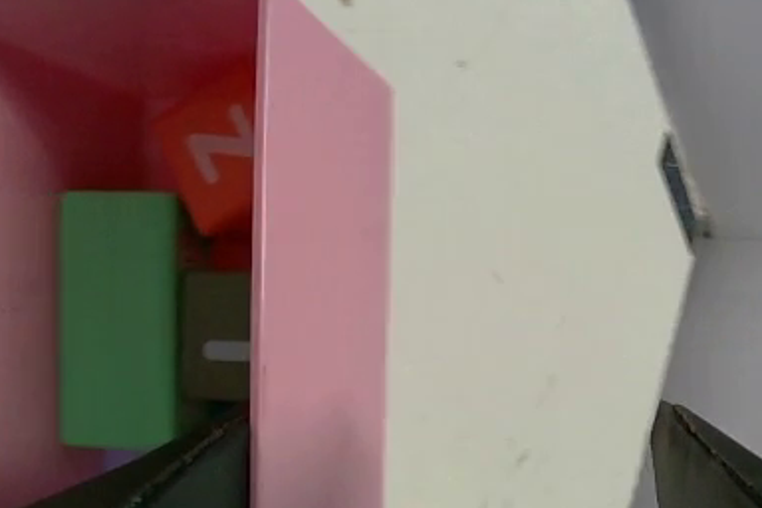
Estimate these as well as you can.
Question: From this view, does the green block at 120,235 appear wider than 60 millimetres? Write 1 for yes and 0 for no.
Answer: 0

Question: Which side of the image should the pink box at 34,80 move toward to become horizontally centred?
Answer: Right

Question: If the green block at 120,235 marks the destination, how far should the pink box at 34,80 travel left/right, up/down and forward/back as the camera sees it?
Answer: Right 17 millimetres; down 33 millimetres; forward 3 millimetres

